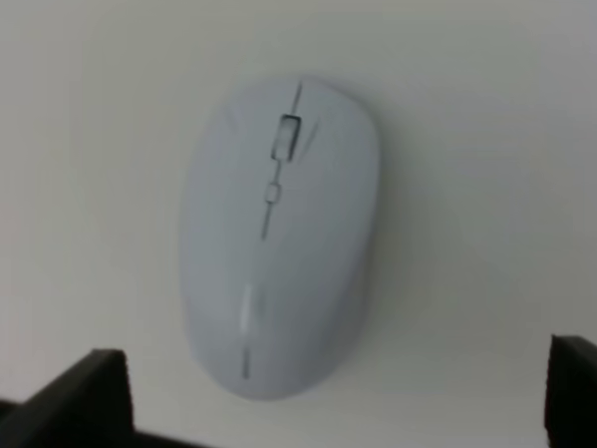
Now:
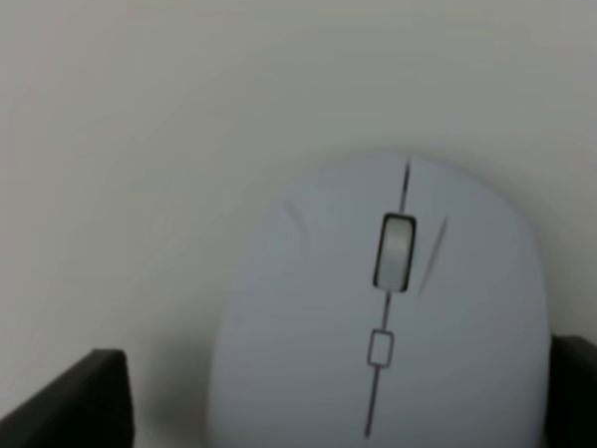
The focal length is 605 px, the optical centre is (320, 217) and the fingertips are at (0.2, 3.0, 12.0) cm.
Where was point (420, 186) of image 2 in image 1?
[306, 98]
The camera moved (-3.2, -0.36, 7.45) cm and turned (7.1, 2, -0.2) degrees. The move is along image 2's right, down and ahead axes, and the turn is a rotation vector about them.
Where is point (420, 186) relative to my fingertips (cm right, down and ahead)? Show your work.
Match in image 1: (306, 98)
Lens distortion: small
With the camera's turn undone = (306, 98) rotated by (-7.1, -2, 0.2) degrees = (286, 174)
Parallax in x = 286 − 420 = -134 px
Pixels from centre = 286 − 320 = -34 px
Depth = (focal length × move right − pixels from centre × move ahead) ÷ parallax = (605 × (-3.2) − (-34) × 7.45) ÷ (-134) = (-1936 − (-253.3)) ÷ (-134) = -1682.7 ÷ (-134) = 12.6 cm
Right of the camera = (x − centre x) × depth ÷ focal length = (420 − 320) × 12.6 ÷ 605 = 2.1 cm
Down from the camera = (y − centre y) × depth ÷ focal length = (186 − 217) × 12.6 ÷ 605 = -0.6 cm
From the fingertips = (right, down, depth) − fingertips = (2.1, -0.6, 12.6) − (0.2, 3.0, 12.0) = (1.9, -3.6, 0.6) cm
Would the fingertips close on that exact spot? no
